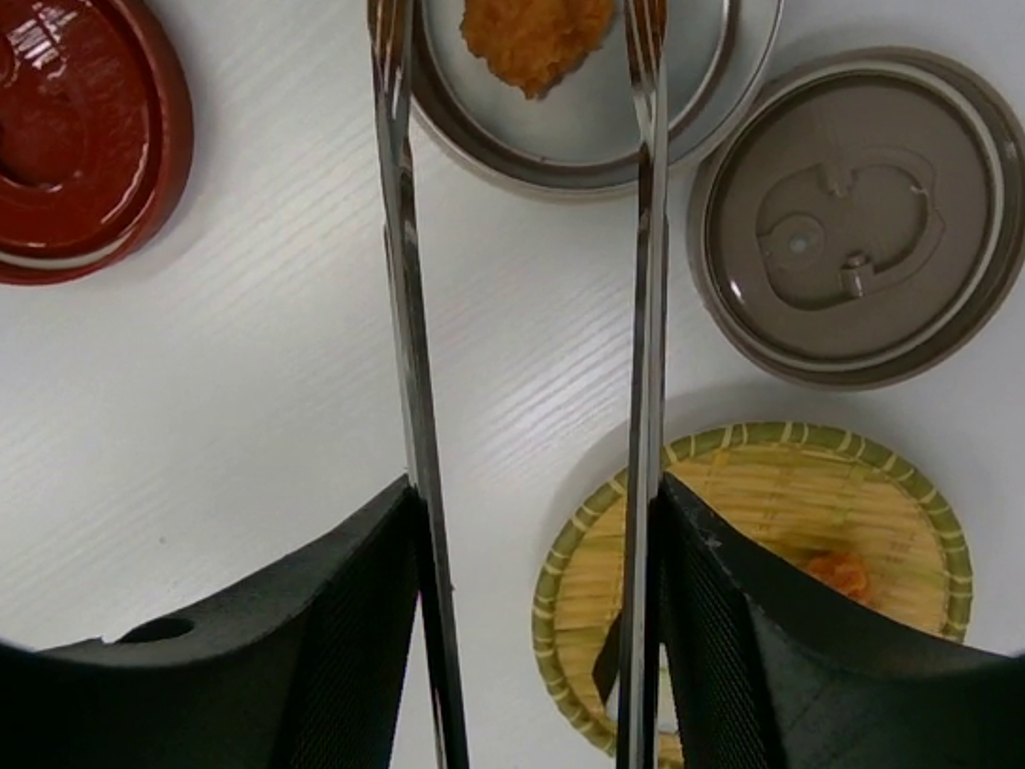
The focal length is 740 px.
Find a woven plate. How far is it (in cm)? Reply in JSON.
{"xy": [803, 489], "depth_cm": 28.8}
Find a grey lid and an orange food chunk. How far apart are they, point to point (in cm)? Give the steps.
Grey lid: pixel (862, 223), depth ≈ 26.0 cm
Orange food chunk: pixel (539, 16), depth ≈ 20.8 cm
Gap in the image plane ≈ 12.3 cm
Depth gap = 26.0 − 20.8 = 5.2 cm
Total distance = √(gap in the image plane² + depth gap²) = √(12.3² + 5.2²) = 13.4 cm
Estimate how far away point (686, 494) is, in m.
0.130
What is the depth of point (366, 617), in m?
0.093
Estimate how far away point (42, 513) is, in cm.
30.5
